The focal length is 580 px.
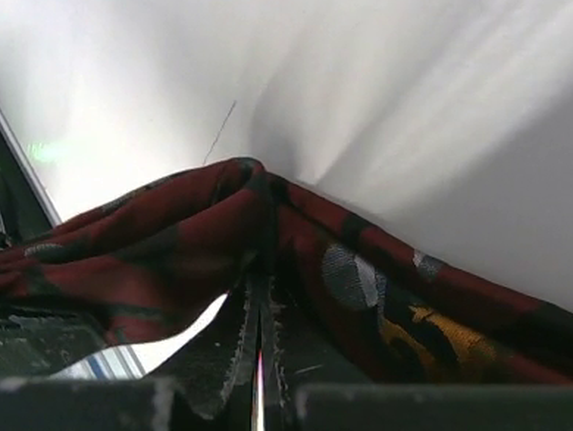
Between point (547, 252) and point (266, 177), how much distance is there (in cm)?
7.4

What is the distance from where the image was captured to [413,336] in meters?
0.121

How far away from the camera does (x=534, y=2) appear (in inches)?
3.73

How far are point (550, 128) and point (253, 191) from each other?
0.242 feet

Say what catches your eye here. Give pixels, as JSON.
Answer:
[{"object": "tie", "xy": [403, 321]}]

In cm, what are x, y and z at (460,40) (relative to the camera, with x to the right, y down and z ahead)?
(3.4, -3.4, 10.7)

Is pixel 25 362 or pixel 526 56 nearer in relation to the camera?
pixel 526 56

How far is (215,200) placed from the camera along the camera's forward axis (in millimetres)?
153

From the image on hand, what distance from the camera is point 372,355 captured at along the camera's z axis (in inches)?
5.00

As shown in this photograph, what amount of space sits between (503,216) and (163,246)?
0.272 feet

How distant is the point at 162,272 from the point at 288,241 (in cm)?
3.5

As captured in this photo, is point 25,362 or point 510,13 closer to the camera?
point 510,13

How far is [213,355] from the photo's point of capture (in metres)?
0.094

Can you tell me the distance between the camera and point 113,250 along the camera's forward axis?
5.76 inches

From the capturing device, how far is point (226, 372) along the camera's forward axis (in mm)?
85

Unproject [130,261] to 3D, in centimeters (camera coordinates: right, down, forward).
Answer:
(-4.2, 1.2, 14.1)

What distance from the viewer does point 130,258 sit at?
0.141 m
